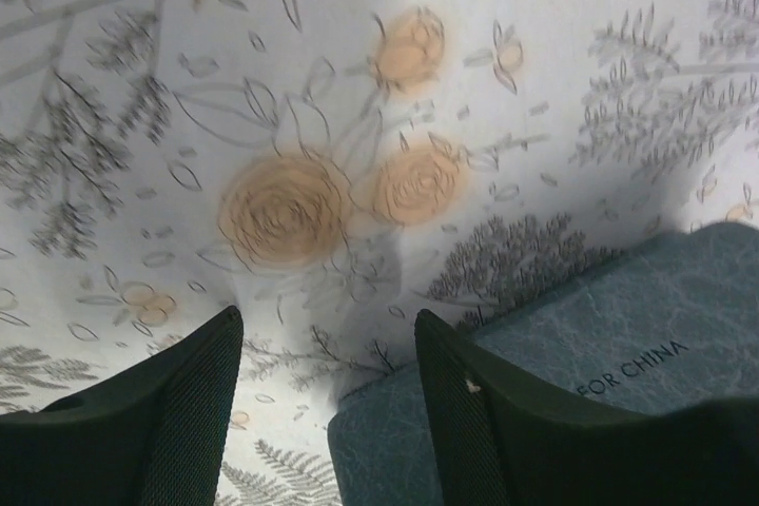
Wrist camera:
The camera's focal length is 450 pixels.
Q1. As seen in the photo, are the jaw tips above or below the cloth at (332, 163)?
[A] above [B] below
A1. [B]

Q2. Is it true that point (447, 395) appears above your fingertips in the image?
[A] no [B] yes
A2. [A]

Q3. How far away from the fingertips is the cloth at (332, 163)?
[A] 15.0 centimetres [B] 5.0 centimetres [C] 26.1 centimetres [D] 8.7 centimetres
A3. [B]

